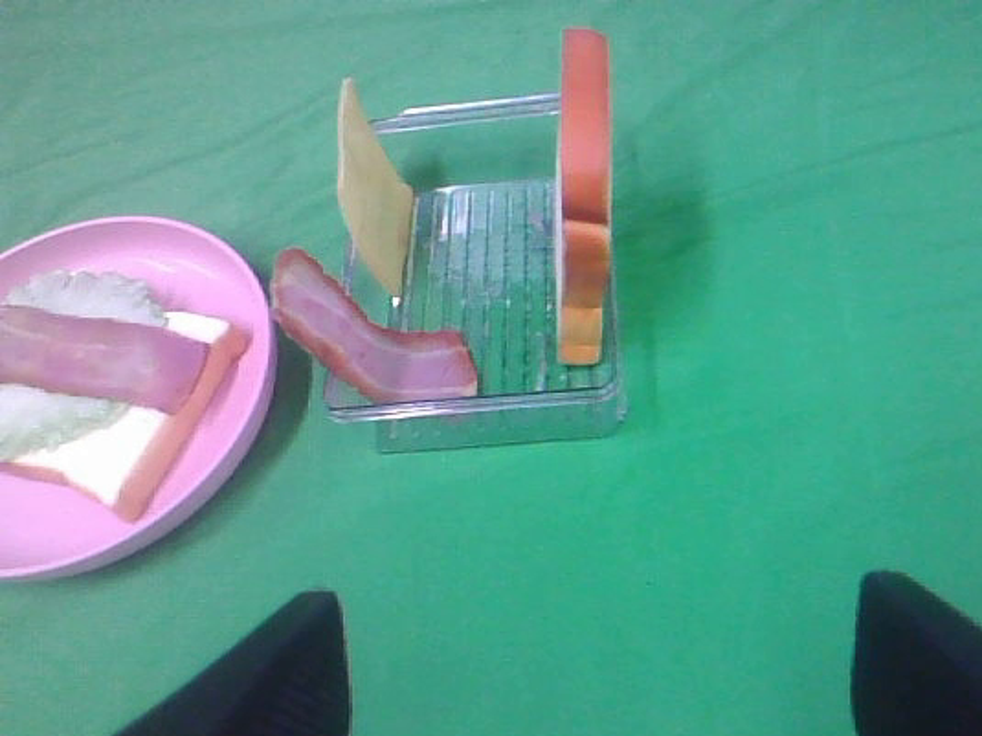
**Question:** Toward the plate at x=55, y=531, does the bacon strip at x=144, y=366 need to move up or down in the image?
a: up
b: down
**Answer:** b

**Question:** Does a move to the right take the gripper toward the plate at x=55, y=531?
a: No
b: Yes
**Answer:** a

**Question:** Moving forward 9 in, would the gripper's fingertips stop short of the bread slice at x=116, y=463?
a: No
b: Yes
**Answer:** b

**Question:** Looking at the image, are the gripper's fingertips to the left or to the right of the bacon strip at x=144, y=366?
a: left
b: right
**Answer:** b

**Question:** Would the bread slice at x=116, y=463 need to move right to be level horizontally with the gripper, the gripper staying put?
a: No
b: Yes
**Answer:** b

